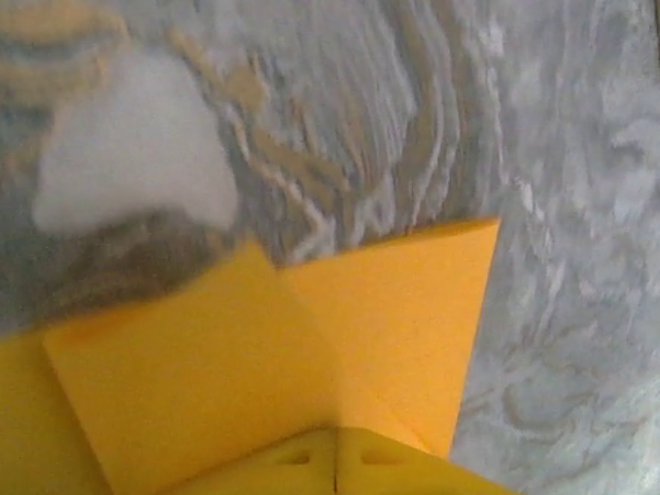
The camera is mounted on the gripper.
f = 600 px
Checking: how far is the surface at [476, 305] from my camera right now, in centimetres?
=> around 11.1 centimeters
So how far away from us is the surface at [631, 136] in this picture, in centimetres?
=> around 13.7 centimeters
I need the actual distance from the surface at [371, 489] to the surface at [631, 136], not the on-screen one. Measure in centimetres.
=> around 10.8 centimeters
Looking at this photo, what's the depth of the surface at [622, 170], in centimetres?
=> around 14.0 centimeters
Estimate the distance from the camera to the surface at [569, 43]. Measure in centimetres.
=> around 10.4 centimeters
